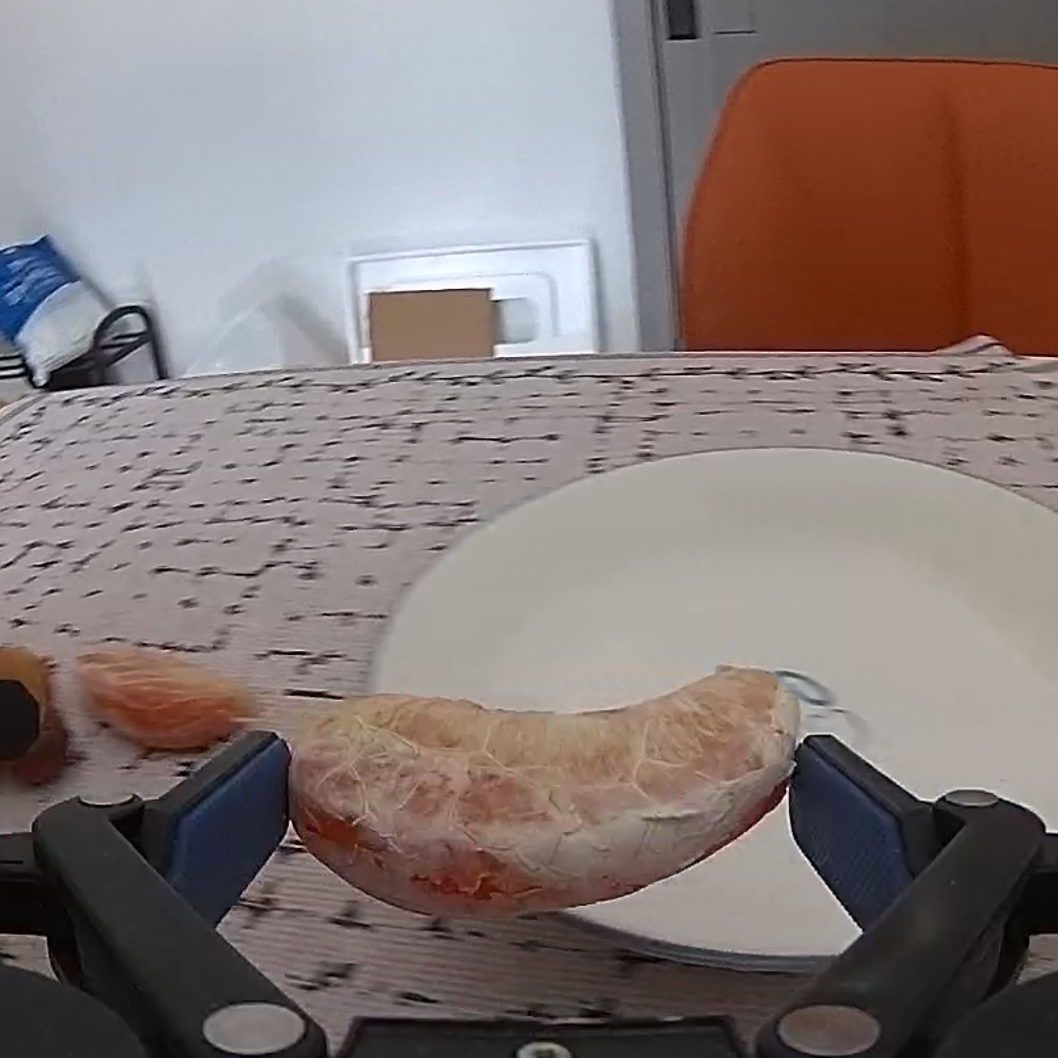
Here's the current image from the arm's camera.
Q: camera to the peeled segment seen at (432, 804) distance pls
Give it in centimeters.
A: Depth: 11.8 cm.
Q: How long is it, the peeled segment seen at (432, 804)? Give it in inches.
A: Around 2.6 in long.
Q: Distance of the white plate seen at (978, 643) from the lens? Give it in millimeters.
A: The depth is 256 mm.
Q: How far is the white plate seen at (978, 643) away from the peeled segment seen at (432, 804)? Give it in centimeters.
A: About 19.3 cm.
